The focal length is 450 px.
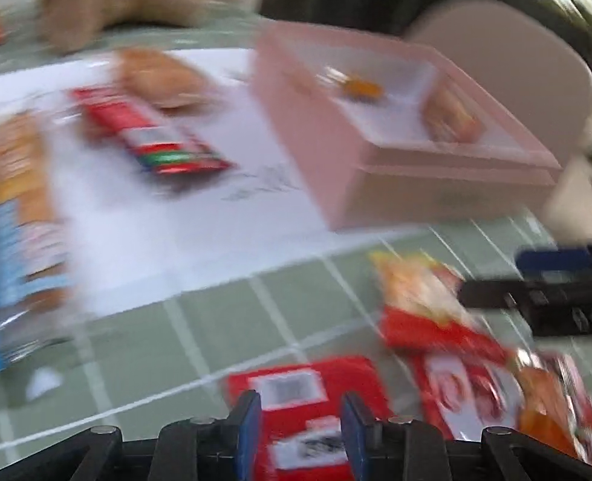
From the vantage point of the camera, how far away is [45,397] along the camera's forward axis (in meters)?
0.17

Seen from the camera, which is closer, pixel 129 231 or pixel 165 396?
pixel 165 396

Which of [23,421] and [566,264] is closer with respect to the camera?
[23,421]

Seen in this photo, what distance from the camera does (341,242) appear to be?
280mm

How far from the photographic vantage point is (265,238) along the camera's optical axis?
0.27 metres

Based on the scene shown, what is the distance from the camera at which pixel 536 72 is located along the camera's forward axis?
2.209 ft

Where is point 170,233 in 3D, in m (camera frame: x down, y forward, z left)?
(-0.005, 0.249, 0.070)

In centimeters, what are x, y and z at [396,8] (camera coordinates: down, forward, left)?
(-118.9, 204.8, -50.3)

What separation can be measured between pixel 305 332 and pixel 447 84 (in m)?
0.32

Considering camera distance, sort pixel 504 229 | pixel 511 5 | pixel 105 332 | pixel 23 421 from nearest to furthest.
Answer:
pixel 23 421 < pixel 105 332 < pixel 504 229 < pixel 511 5

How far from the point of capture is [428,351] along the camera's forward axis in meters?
0.21

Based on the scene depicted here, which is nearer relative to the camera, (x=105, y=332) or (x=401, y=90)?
(x=105, y=332)

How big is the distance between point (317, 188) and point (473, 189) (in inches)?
4.36

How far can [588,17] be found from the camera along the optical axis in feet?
4.73

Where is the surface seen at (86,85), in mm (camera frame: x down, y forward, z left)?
(-136, 342, 177)

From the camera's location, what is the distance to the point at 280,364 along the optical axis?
20.9cm

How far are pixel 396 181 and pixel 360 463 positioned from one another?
0.652ft

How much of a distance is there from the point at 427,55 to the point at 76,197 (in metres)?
0.37

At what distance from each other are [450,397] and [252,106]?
279 millimetres

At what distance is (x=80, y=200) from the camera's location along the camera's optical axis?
24.9 cm

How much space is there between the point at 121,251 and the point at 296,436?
0.13 metres

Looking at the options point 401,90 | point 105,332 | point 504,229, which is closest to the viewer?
point 105,332

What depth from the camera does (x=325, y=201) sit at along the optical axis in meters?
0.29
